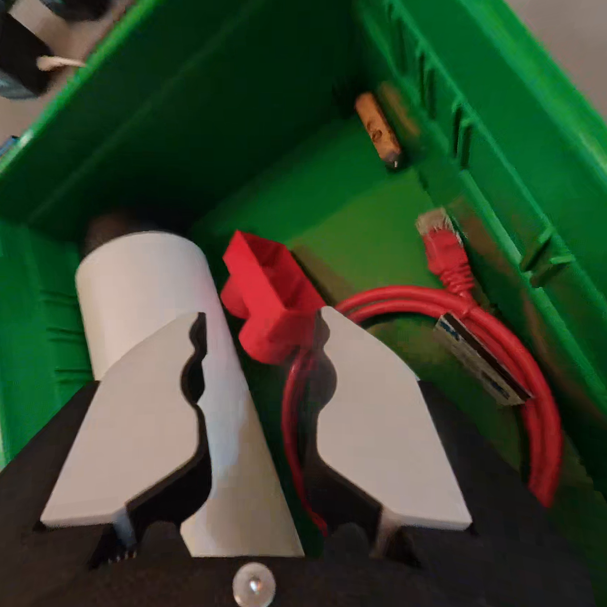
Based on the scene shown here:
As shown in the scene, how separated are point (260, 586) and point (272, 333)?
0.113 meters

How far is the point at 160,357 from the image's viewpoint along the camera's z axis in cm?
9.6

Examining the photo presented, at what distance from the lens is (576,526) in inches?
5.53

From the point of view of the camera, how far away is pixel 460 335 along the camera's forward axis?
0.143m

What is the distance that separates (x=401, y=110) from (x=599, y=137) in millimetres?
104

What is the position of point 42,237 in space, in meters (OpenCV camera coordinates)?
(-0.154, -0.037, 0.197)

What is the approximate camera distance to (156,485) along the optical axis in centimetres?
6.1

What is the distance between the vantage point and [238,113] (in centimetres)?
18.9

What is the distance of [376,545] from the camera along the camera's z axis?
0.210ft

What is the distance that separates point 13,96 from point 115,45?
1.067 ft

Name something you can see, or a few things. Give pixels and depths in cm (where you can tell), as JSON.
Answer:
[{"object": "coiled red network cable", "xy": [528, 376]}, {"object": "small tan block", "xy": [377, 128], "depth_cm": 19.2}, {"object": "white cylinder", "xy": [148, 283], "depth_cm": 16.5}, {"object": "green bin", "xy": [203, 65], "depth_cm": 16.4}]

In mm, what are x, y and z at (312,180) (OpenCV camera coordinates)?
(2, -67, 213)

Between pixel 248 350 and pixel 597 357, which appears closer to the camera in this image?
pixel 597 357

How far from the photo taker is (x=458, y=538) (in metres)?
0.059

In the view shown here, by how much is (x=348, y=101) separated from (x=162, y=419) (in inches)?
7.45

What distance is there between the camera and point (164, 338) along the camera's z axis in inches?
4.09
